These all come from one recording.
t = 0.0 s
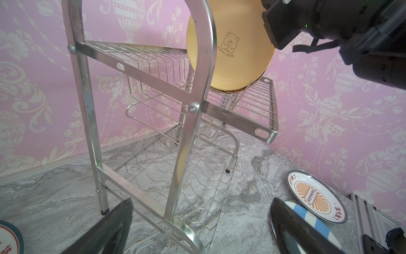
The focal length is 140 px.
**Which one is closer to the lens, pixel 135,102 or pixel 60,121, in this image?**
Depth-wise, of pixel 135,102 and pixel 60,121, the nearer is pixel 60,121.

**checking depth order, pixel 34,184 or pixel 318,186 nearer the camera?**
Depth-wise, of pixel 34,184 and pixel 318,186, the nearer is pixel 34,184.

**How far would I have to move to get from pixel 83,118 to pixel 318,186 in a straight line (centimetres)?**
The actual distance between pixel 83,118 and pixel 318,186 is close to 78.4 centimetres.

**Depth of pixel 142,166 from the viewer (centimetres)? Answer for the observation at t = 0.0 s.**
From where the picture was taken, pixel 142,166 is about 45.6 centimetres away.

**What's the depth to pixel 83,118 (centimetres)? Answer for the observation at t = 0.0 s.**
The camera is separated from pixel 83,118 by 20.8 centimetres.

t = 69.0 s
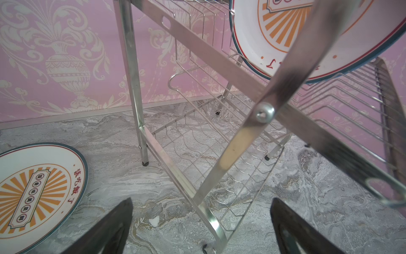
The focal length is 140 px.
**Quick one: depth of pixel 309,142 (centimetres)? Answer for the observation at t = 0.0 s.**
The z-distance from the camera to pixel 309,142 is 69.6 centimetres.

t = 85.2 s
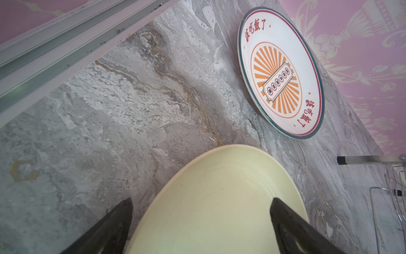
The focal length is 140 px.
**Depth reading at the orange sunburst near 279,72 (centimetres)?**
The range from the camera to the orange sunburst near 279,72 is 24.0 centimetres.

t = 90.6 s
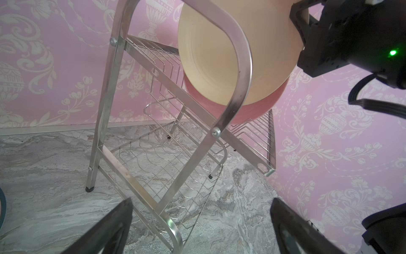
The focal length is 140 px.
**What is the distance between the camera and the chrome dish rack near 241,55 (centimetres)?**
From where the picture was taken, the chrome dish rack near 241,55 is about 11.9 centimetres away.

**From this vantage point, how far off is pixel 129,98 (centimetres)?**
Pixel 129,98 is at a depth of 50.5 centimetres.

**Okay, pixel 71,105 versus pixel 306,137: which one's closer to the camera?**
Of pixel 71,105 and pixel 306,137, the lower depth value goes to pixel 71,105.

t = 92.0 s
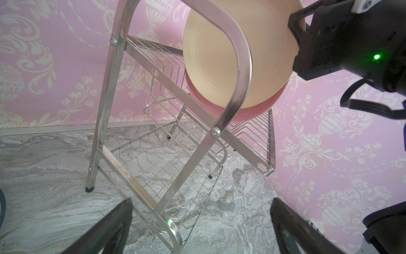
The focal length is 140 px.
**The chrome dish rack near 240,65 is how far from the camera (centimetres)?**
The chrome dish rack near 240,65 lies at roughly 12.2 centimetres from the camera.

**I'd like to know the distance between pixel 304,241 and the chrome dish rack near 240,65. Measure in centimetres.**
The segment joining pixel 304,241 and the chrome dish rack near 240,65 has a length of 11.4 centimetres.

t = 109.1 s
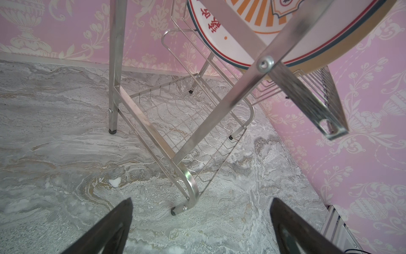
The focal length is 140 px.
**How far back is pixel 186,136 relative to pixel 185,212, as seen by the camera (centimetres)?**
From the camera, pixel 186,136 is more distant than pixel 185,212 by 11.4 centimetres.

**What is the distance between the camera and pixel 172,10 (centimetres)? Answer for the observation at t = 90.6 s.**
The range from the camera to pixel 172,10 is 40.0 centimetres.

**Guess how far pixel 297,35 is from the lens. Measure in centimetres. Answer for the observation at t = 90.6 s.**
The camera depth at pixel 297,35 is 20.2 centimetres.

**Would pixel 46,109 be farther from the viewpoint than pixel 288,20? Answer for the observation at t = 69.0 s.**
Yes.

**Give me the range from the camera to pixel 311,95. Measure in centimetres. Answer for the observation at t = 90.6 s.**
Relative to the camera, pixel 311,95 sits at a depth of 68.0 centimetres.

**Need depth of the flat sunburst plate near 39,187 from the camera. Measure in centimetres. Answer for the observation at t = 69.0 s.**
Measured from the camera, the flat sunburst plate near 39,187 is 28.6 centimetres away.

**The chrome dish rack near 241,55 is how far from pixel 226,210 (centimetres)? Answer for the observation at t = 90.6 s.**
Straight-line distance, pixel 226,210 to the chrome dish rack near 241,55: 50.7 centimetres.

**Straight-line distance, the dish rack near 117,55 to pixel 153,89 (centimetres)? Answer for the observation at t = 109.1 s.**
From the dish rack near 117,55 to pixel 153,89 it is 25.7 centimetres.

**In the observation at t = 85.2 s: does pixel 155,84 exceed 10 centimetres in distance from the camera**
Yes.

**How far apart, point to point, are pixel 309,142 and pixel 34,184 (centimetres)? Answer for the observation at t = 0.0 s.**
The 3D distance between pixel 309,142 and pixel 34,184 comes to 99.6 centimetres.

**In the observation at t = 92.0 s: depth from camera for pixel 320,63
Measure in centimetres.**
The depth of pixel 320,63 is 15.3 centimetres.

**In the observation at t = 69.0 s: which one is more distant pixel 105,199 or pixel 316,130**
Between pixel 316,130 and pixel 105,199, the one that lies farther from the camera is pixel 105,199.

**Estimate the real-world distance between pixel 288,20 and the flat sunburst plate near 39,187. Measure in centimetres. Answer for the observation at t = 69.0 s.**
Taking depth into account, pixel 288,20 and the flat sunburst plate near 39,187 are 52.7 centimetres apart.

